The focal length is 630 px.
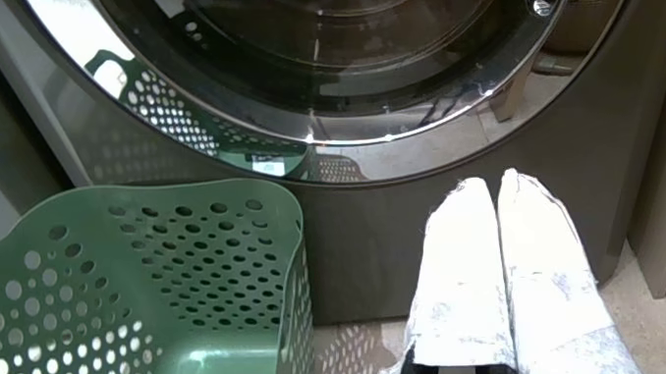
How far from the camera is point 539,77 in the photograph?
58.0cm

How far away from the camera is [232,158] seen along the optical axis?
2.190ft

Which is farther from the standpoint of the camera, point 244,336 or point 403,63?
point 244,336

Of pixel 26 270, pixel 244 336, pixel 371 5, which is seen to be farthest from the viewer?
pixel 244 336

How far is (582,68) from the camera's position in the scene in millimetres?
574

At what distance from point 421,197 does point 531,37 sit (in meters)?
0.22

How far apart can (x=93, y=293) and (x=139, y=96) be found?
267mm

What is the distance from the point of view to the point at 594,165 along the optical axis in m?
0.67

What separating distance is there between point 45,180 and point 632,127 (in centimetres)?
64.2

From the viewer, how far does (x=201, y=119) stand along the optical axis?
634mm

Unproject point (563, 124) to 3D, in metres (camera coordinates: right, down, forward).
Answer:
(0.237, -0.065, 0.630)

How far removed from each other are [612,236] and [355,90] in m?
0.40

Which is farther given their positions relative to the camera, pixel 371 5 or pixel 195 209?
pixel 195 209

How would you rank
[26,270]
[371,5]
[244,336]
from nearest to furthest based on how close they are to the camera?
[371,5] < [26,270] < [244,336]

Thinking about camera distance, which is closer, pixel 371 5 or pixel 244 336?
pixel 371 5

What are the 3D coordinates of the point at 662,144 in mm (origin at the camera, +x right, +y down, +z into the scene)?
(390, -52, 706)

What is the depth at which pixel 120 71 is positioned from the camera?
1.982ft

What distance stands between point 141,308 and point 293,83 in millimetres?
379

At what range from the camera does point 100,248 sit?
2.493 ft

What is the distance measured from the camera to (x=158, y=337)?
85.9 cm

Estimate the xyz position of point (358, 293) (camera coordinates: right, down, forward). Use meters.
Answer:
(0.035, 0.141, 0.837)

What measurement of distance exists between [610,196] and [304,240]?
358 mm

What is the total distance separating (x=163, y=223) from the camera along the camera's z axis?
74.2 cm
